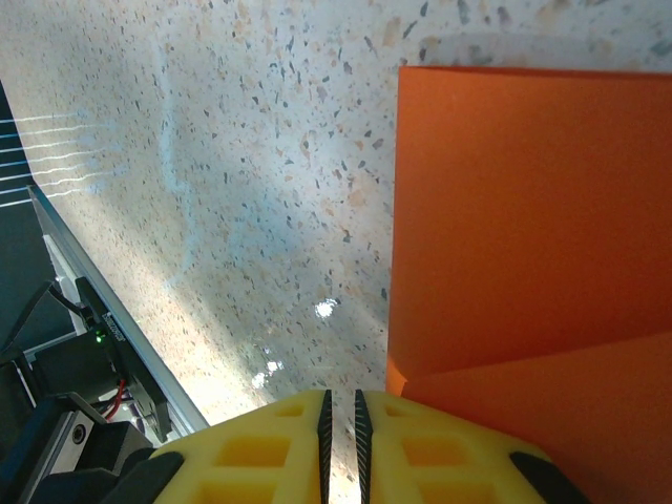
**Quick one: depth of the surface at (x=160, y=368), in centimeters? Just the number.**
32.9

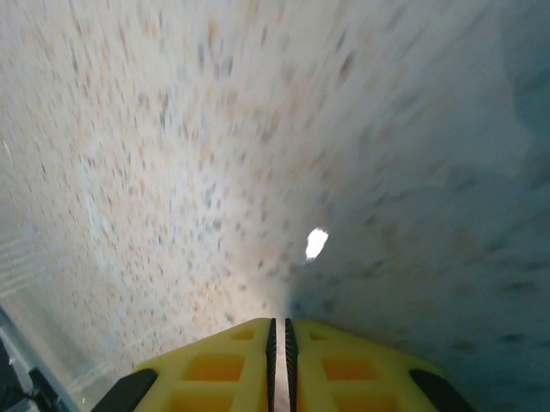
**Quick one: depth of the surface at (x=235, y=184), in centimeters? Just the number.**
9.2

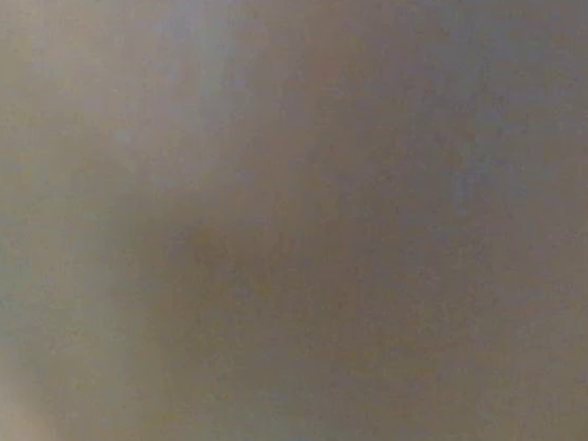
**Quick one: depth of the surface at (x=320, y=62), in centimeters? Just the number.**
6.3

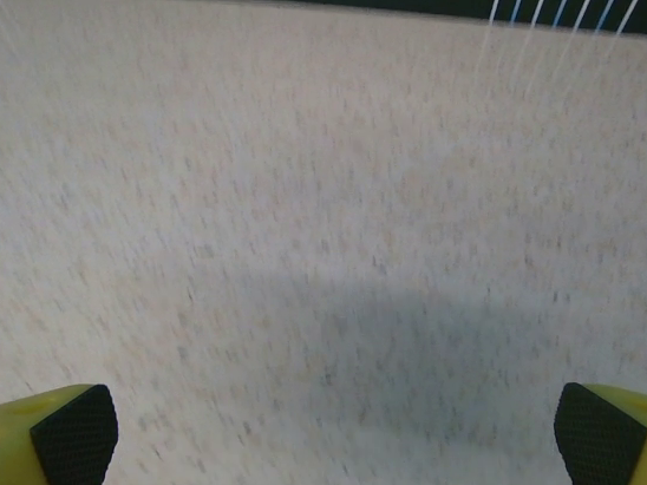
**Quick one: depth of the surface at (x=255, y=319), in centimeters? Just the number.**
24.3

